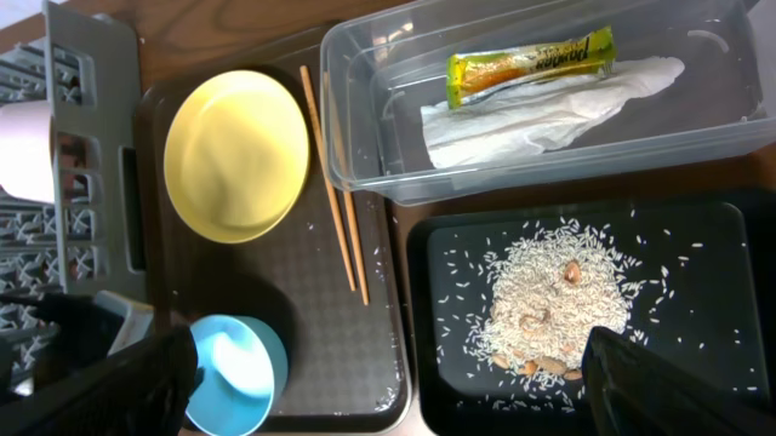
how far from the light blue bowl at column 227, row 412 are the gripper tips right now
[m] About 0.391 m.
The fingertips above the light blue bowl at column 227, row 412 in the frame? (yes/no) Yes.
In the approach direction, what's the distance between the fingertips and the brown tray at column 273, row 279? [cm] Around 28.1 cm to go.
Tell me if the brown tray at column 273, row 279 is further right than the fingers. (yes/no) No.
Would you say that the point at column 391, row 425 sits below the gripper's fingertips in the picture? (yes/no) Yes.
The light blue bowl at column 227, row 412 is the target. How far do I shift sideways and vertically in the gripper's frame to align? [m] Shift 0.165 m to the left and 0.284 m down.
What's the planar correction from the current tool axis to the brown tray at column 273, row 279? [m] The alignment correction needed for the brown tray at column 273, row 279 in the end effector's frame is 0.120 m to the left and 0.164 m down.
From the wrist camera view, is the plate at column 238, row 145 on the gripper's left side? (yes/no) Yes.
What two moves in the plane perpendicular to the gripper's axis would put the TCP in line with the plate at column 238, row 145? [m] The in-plane displacement from the gripper axis to the plate at column 238, row 145 amounts to 0.166 m to the left and 0.039 m down.
